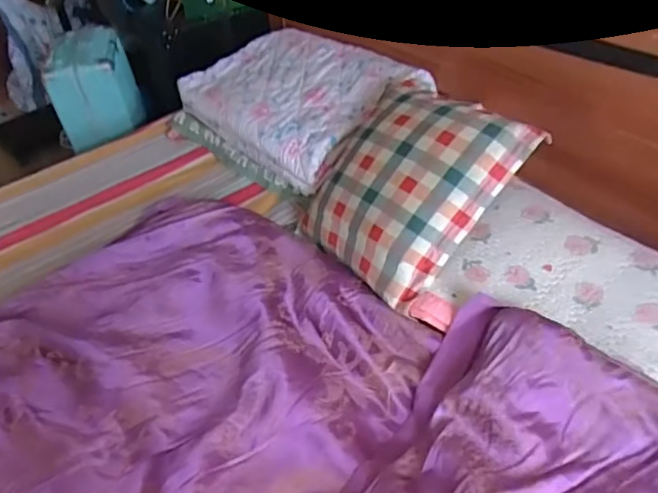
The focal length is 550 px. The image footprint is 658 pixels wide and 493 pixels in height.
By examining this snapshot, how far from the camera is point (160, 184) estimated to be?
1.534 meters

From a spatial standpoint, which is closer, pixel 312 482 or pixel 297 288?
pixel 312 482

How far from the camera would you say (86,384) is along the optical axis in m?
0.981

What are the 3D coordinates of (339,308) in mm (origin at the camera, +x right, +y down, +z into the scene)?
(20, 116, 1035)

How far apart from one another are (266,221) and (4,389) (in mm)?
600

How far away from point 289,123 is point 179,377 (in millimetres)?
666

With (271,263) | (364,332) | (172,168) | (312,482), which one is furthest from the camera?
(172,168)

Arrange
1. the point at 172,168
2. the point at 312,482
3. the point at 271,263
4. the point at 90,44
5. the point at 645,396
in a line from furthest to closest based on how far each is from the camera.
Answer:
1. the point at 90,44
2. the point at 172,168
3. the point at 271,263
4. the point at 312,482
5. the point at 645,396

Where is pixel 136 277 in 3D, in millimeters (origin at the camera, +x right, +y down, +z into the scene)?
(-422, 67, 1212)

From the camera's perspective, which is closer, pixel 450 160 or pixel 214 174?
pixel 450 160

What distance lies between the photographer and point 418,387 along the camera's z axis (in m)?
0.926

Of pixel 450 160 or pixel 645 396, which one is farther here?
pixel 450 160

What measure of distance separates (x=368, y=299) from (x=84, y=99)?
55.88 inches

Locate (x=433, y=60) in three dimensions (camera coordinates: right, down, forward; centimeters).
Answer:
(26.9, -47.9, 142.7)

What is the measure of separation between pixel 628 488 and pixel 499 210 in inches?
21.33

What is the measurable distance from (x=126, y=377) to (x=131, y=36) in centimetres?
159.2

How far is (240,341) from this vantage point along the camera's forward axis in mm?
1029

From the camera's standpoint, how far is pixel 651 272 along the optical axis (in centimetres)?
94.9

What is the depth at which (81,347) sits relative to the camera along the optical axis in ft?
3.373

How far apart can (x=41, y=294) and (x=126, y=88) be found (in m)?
1.073

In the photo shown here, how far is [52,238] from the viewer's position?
1348 millimetres

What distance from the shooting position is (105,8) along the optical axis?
83.74 inches

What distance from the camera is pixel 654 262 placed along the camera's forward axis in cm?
96.0
